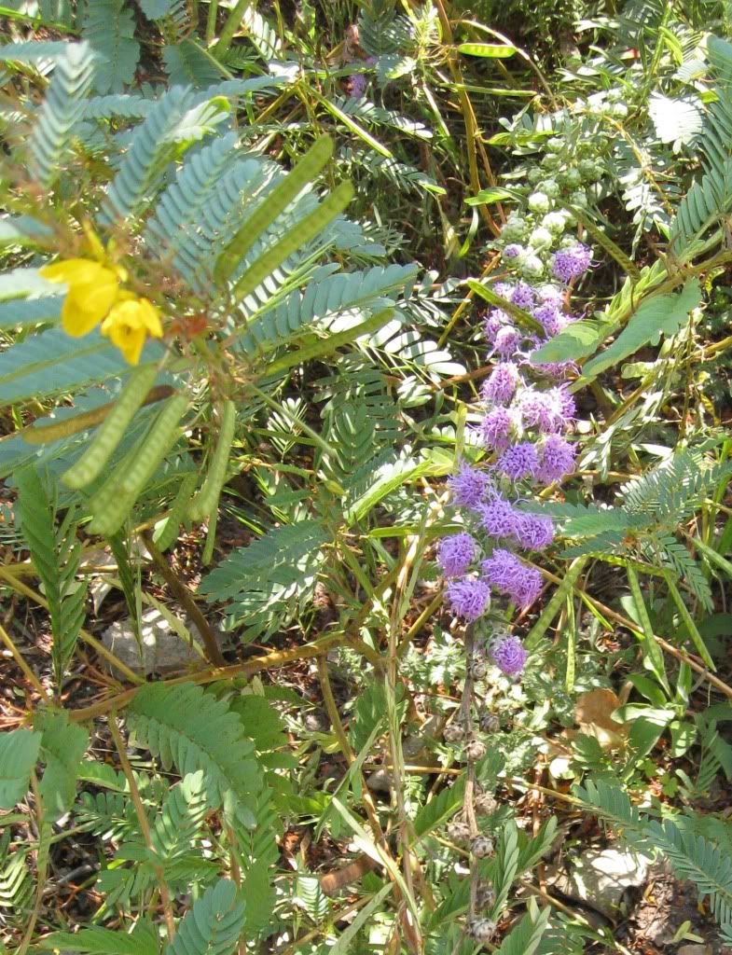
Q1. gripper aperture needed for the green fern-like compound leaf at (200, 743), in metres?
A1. 0.034

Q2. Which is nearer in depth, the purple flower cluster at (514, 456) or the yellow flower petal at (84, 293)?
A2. yellow flower petal

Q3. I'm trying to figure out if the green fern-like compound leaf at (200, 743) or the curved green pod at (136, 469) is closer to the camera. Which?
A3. curved green pod

